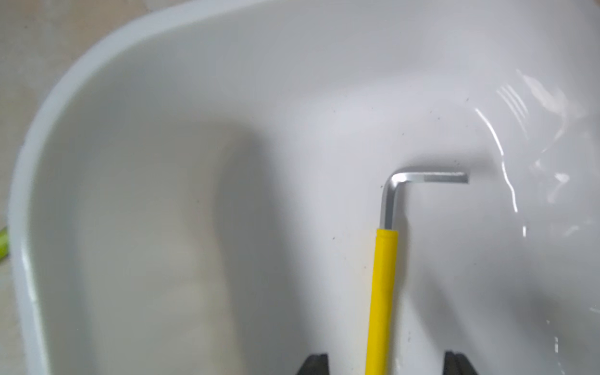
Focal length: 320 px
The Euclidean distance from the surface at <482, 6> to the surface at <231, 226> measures 4.8 in.
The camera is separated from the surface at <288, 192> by 5.8 in.
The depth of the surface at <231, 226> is 5.9 in.
